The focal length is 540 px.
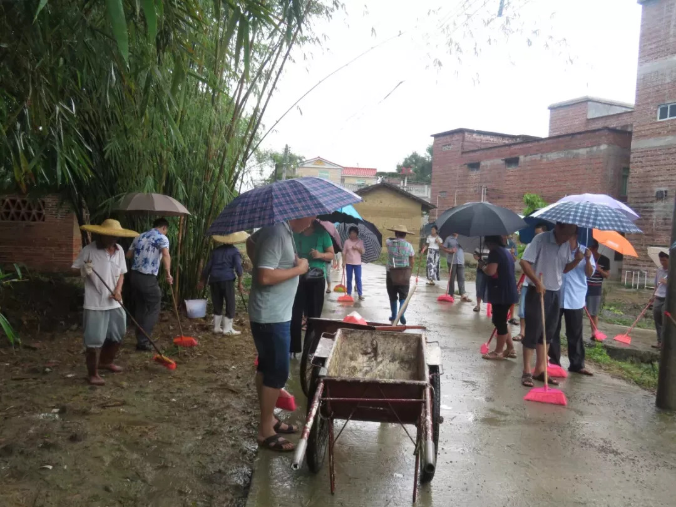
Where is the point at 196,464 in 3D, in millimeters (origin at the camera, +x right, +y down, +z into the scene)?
(-911, 1354, 3486)

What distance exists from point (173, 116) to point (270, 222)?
3.23 meters

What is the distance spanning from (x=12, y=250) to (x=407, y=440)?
9.23 metres

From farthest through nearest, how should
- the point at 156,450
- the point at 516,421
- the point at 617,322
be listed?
the point at 617,322
the point at 516,421
the point at 156,450

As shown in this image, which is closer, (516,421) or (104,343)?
(516,421)

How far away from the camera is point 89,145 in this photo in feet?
19.5

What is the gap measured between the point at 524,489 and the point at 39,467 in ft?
9.52

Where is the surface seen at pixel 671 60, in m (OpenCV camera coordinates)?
(10.48, -6.06, 17.03)

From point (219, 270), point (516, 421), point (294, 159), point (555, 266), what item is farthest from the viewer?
point (294, 159)

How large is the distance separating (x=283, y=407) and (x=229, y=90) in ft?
14.7

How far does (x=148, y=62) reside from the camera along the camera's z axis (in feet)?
11.6

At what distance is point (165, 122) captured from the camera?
215 inches

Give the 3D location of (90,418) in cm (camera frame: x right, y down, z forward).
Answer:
(-188, 125, 411)

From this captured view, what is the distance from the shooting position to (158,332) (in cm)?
716

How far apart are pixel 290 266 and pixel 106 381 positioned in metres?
2.60

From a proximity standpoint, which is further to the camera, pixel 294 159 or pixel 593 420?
pixel 294 159

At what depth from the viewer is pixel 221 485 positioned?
3.26m

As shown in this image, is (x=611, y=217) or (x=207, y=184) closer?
(x=611, y=217)

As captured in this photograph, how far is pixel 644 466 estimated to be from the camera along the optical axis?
359 centimetres

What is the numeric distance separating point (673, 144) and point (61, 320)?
17981 mm

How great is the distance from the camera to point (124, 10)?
3162 mm

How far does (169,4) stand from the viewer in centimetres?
313

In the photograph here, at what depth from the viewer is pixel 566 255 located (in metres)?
5.15
